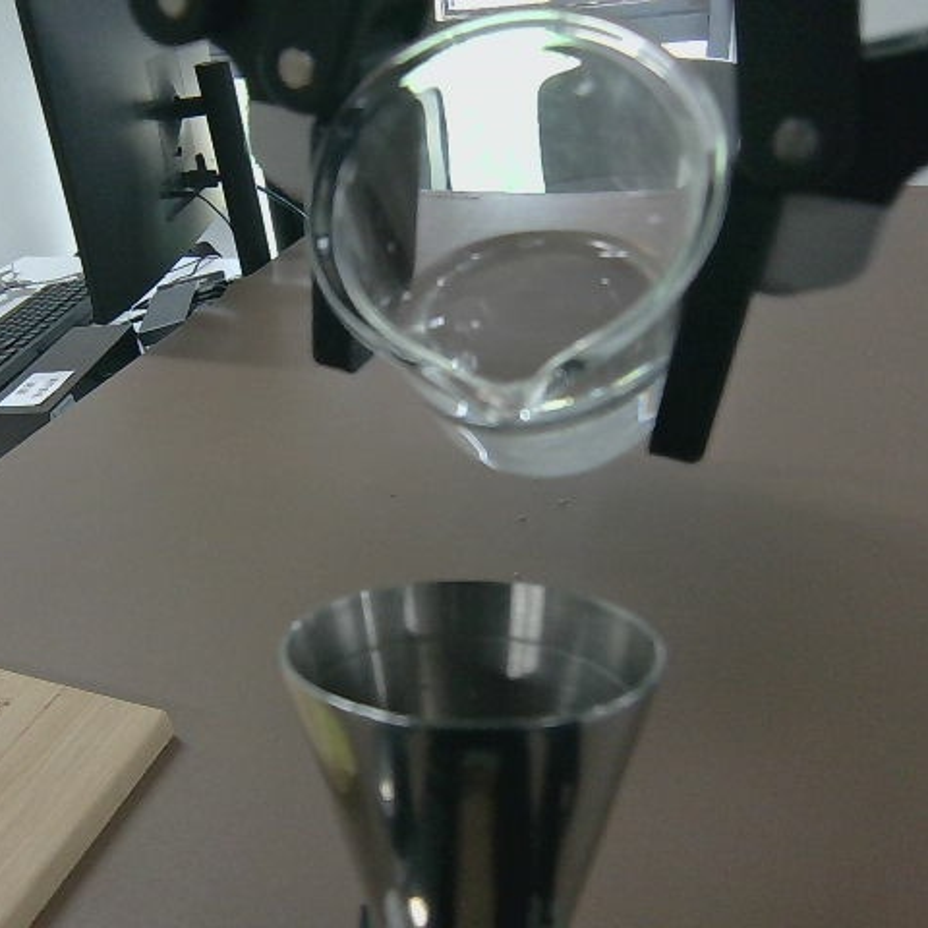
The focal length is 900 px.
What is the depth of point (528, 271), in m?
0.13
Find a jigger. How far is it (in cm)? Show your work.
Location: (432, 774)
Edges: (316, 754), (629, 754)
Apparent size = 629 - 316 = 313 px
True size ≈ 3.7 cm
Distance = focal length · true size / apparent size = 900 · 3.7 / 313 = 10.6 cm
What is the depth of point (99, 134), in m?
0.88
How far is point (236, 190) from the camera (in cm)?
107.5
